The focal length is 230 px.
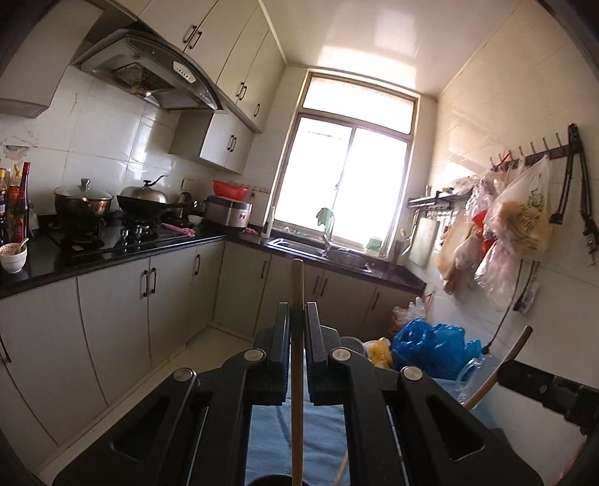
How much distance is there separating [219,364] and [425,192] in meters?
2.108

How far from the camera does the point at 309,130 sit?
201.0 centimetres

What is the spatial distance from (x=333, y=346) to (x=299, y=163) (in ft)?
7.045

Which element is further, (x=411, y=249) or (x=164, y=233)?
(x=411, y=249)

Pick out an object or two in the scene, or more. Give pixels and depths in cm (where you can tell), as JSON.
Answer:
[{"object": "blue-clothed table", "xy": [326, 441], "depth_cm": 29.8}, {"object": "light wooden chopstick", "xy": [297, 359]}]

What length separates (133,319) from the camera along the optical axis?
783 millimetres

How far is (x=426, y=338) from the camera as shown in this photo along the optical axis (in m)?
0.743

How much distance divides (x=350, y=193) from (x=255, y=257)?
3.434ft

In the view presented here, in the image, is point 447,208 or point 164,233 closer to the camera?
point 164,233

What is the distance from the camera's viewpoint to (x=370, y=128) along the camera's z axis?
1.887 m

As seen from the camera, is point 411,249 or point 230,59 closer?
point 230,59

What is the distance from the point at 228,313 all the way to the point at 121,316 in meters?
0.991

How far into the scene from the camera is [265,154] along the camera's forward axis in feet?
6.510

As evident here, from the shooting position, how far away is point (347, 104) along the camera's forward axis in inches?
75.25

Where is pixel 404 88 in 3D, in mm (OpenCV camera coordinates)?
(1066, -1617, 1695)

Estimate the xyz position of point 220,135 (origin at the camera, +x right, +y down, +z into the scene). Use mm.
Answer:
(-554, -825, 1440)

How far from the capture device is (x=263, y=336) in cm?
9.3

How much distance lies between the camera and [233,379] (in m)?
0.064
